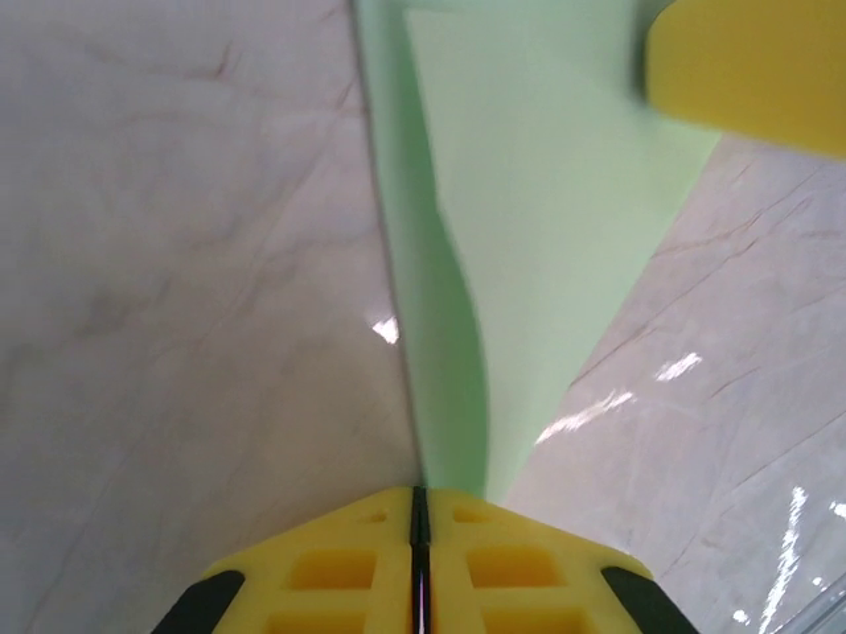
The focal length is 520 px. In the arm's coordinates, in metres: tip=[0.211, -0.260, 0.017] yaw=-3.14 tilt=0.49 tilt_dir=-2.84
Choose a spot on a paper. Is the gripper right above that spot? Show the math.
Paper: pixel (529, 198)
Where the gripper would land: (415, 508)
Gap right in the picture ≈ 0.019 m
Gap up in the picture ≈ 0.055 m
Picture right, in the arm's axes = (cos(yaw), sin(yaw)) = (cos(-3.14), sin(-3.14)) = (-1.000, -0.002)
Picture up, in the arm's axes = (-sin(yaw), cos(yaw)) = (0.002, -1.000)
Move = gap right × picture right + gap up × picture up = 0.019 × (-1.000, -0.002) + 0.055 × (0.002, -1.000) = (-0.019, -0.055) m
Target = tip + move = (0.211, -0.260) + (-0.019, -0.055) = (0.192, -0.315) m
Length of the move = √((-0.019)² + (-0.055)²) = 0.058 m
Lined up (within 0.02 m)? 0.058 ≥ 0.02, so no
